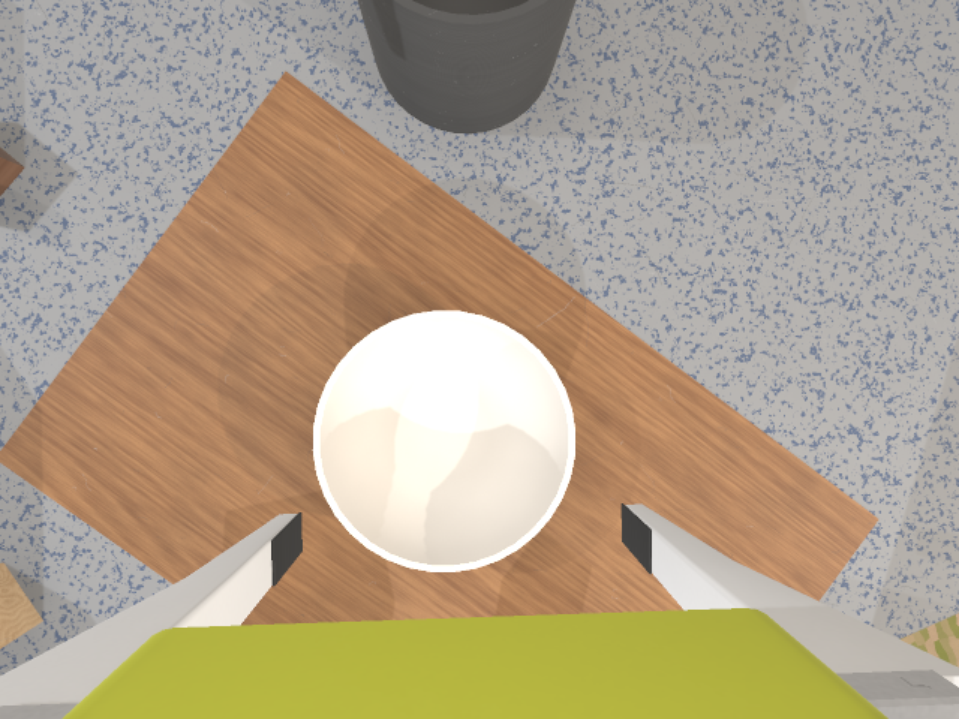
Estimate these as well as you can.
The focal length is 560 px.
Which is in closer range of the fingertips, point 23,208 or the bowl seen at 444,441?
1: the bowl
2: point 23,208
1: the bowl
What's the depth to point 450,261?
1: 444 millimetres
2: 274 millimetres
3: 169 millimetres
4: 105 millimetres
2: 274 millimetres
You're looking through the wrist camera. How would you move to aim straight at point 450,261?
1: left 6 millimetres / up 91 millimetres
2: left 6 millimetres / down 91 millimetres
1: left 6 millimetres / up 91 millimetres
Where does point 556,592 sit laterally compared with the fingertips?
1: right 47 millimetres
2: left 47 millimetres
1: right 47 millimetres
How far back from the lens is point 556,592?
1: 1276 millimetres
2: 597 millimetres
3: 279 millimetres
3: 279 millimetres
